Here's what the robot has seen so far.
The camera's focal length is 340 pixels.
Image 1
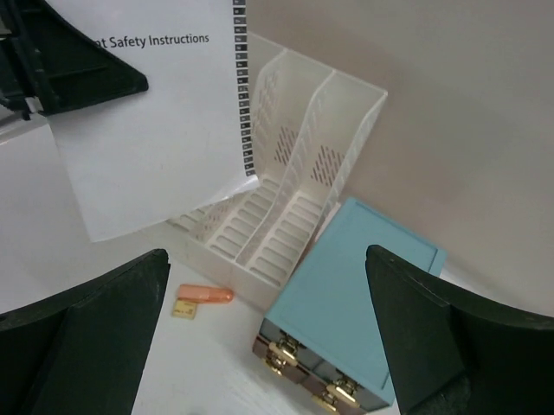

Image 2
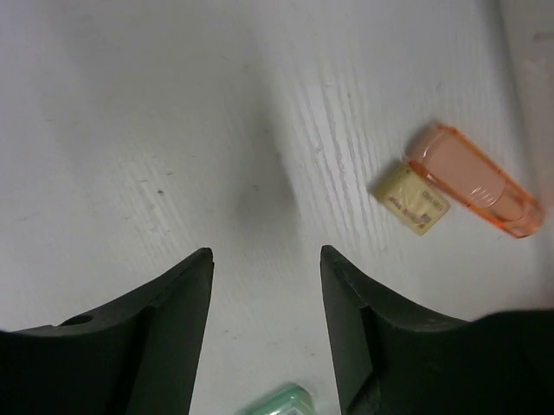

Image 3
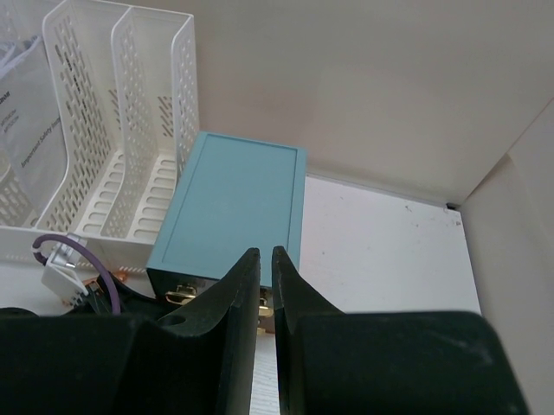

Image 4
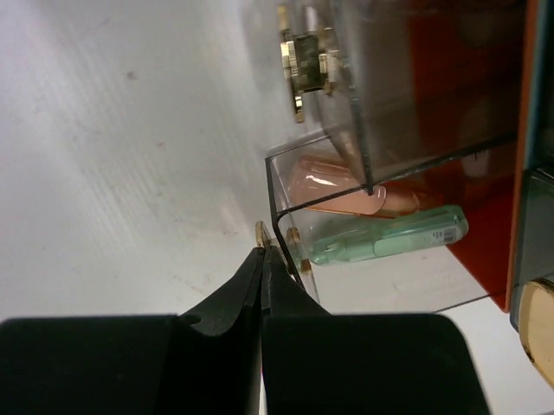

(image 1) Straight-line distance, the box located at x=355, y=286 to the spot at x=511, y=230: 11.6 in.
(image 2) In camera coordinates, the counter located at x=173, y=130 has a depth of 6.4 in.
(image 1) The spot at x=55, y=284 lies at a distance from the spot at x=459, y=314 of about 23.1 in.
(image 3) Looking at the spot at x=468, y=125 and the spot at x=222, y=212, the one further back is the spot at x=468, y=125.
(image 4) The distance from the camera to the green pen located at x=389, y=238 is 7.1 in.
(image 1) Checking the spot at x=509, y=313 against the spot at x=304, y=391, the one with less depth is the spot at x=509, y=313.
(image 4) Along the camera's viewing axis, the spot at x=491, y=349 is 11.8 in out.
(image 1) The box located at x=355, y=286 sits 16.9 in from the camera.
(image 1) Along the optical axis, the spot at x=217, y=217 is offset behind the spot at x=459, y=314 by 20.5 in.
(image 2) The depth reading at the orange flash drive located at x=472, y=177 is 6.6 in.
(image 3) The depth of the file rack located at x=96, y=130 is 21.9 in.
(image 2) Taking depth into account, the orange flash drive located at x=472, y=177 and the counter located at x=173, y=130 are 5.8 in apart.
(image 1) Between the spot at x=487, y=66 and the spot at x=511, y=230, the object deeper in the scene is the spot at x=511, y=230.
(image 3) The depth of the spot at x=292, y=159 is 19.3 in.
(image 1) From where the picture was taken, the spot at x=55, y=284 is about 20.2 in away.
